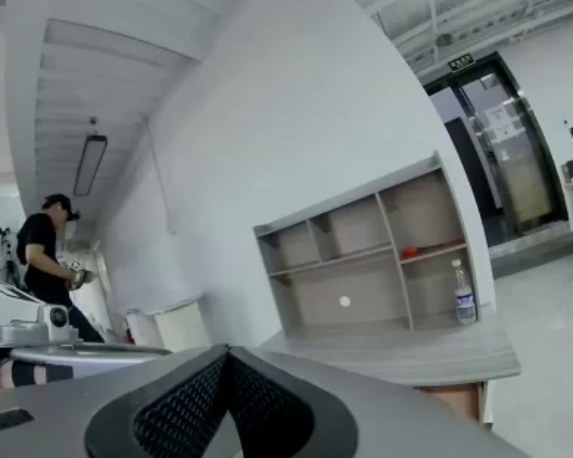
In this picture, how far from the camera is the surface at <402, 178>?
In camera coordinates, the surface at <402, 178> has a depth of 0.78 m.
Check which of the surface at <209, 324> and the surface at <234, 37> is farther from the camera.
Seen from the camera, of the surface at <209, 324> and the surface at <234, 37> the further one is the surface at <209, 324>.
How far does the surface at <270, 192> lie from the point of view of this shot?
Along the camera's viewing axis, the surface at <270, 192> is 1.23 m out.
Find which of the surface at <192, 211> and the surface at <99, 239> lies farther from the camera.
Seen from the camera, of the surface at <192, 211> and the surface at <99, 239> the further one is the surface at <99, 239>.
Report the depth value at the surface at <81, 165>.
From where the picture was taken, the surface at <81, 165> is about 1.55 m away.
